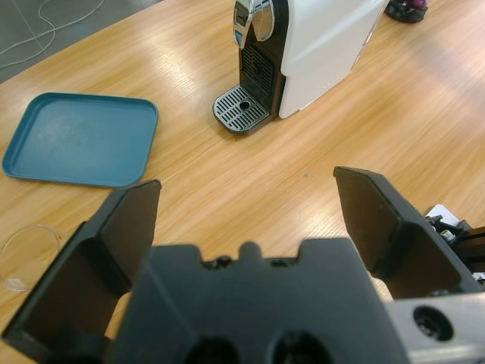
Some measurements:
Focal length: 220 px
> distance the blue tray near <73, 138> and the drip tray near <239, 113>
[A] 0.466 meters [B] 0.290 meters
[B] 0.290 meters
